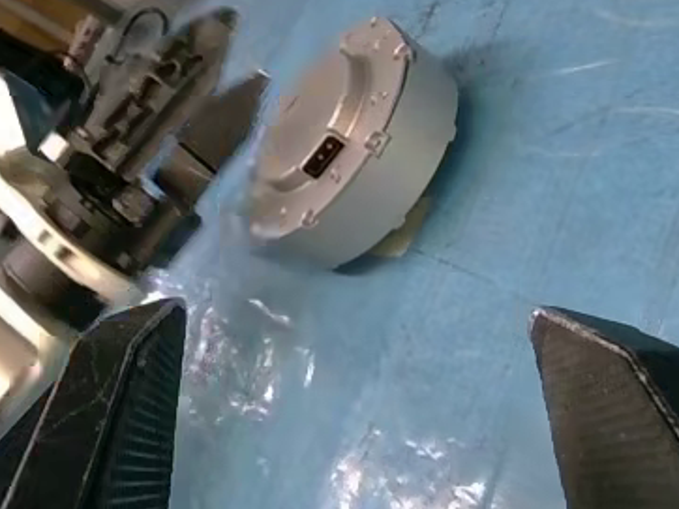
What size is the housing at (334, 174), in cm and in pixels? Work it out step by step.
Physical size ≈ 9.0 cm
Edges: (288, 254), (412, 41)
Size in the image = √((412 - 288)² + (254 - 41)²) = 246 px
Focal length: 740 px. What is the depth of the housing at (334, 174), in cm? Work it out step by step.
Distance = focal length · physical size / size in the image = 740 · 9.0 / 246 = 27.1 cm
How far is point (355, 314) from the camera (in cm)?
29.4
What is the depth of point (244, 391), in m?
0.336
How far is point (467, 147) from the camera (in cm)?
28.5
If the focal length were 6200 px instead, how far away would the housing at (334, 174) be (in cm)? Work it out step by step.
Distance = focal length · physical size / size in the image = 6200 · 9.0 / 246 = 226.8 cm
